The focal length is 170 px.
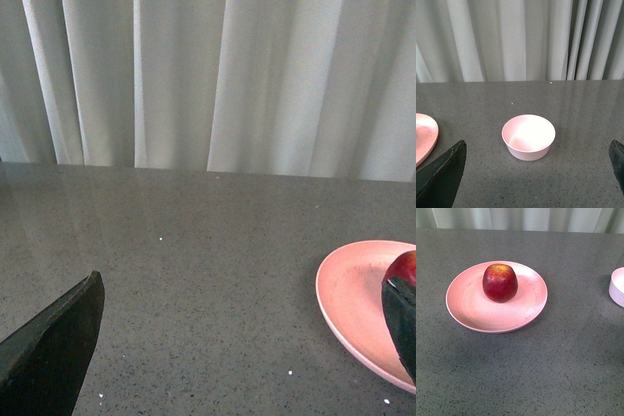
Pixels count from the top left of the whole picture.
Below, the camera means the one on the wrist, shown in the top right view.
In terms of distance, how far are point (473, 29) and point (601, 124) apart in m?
0.54

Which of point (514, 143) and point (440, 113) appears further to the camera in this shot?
point (440, 113)

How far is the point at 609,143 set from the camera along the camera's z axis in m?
0.42

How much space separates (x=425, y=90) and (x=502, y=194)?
0.55 metres

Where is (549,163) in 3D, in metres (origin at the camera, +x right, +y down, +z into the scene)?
(0.064, 0.130, 0.371)

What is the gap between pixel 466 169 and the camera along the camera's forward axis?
14.26 inches

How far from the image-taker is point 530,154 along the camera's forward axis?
1.169ft

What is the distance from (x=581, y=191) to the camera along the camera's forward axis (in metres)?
0.32

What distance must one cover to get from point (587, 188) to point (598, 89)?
0.45 meters

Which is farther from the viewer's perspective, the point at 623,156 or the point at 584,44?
the point at 584,44

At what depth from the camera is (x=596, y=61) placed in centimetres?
67.3

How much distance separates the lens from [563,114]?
0.53 metres

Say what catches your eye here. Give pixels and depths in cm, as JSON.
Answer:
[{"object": "bowl", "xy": [528, 136], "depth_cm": 44.2}]

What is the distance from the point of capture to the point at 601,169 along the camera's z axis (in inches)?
13.94

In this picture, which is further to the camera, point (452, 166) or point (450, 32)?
point (450, 32)

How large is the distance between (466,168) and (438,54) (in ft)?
1.69

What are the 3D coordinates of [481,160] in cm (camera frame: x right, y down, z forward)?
(-8.5, 12.6, 38.0)

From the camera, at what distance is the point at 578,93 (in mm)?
643
